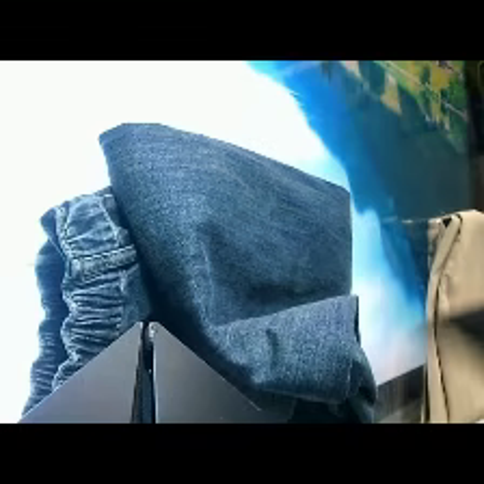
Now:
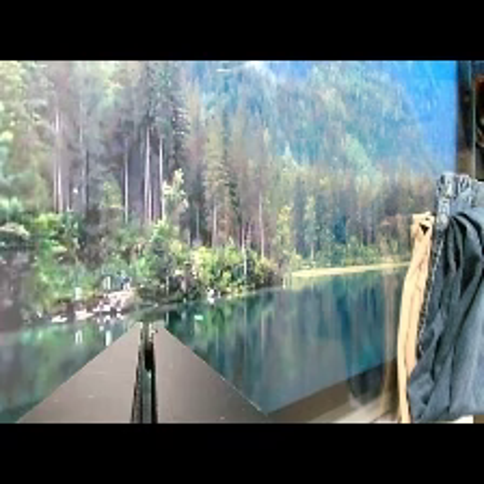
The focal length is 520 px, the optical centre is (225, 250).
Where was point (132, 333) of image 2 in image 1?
on the gripper
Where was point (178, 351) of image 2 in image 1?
on the gripper
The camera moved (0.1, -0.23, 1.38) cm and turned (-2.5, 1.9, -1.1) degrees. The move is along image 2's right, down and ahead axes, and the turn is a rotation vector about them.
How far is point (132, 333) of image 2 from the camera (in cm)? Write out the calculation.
Match in image 1: it moves with the camera, so can't triangulate
Depth ~ 15.0 cm
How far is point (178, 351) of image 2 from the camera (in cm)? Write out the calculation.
Match in image 1: it moves with the camera, so can't triangulate
Depth ~ 13.7 cm
